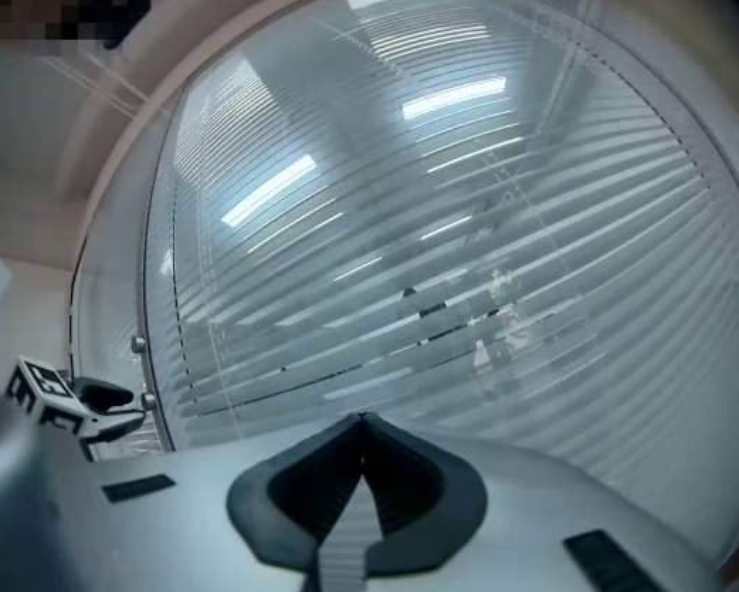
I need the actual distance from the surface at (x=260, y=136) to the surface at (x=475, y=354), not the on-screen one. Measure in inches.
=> 15.2
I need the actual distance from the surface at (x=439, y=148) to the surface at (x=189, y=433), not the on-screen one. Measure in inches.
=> 18.5
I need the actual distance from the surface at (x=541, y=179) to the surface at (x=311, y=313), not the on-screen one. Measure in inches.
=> 9.5
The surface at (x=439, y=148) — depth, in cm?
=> 18.2
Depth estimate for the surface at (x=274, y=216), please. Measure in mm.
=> 223
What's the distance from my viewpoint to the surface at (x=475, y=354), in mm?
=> 148
